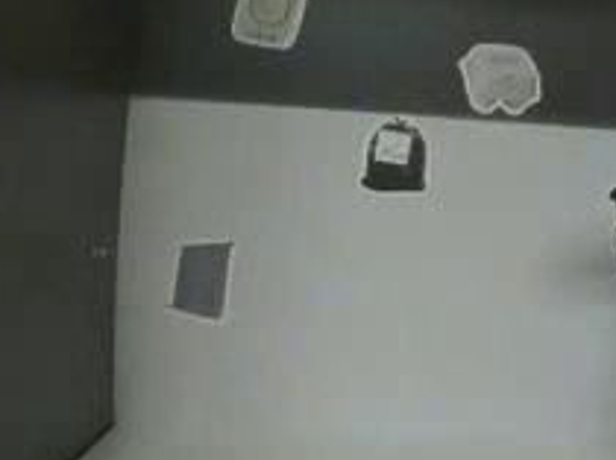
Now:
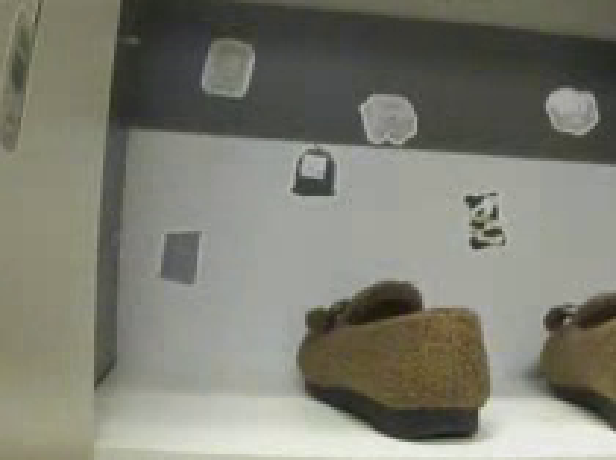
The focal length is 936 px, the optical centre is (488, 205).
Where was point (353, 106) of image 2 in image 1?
[450, 62]
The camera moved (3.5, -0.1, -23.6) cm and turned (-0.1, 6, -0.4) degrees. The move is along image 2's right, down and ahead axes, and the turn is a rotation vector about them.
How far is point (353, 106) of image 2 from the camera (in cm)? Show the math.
In image 1: (450, 62)
Lens distortion: too large to triangulate
Depth ≈ 74.1 cm
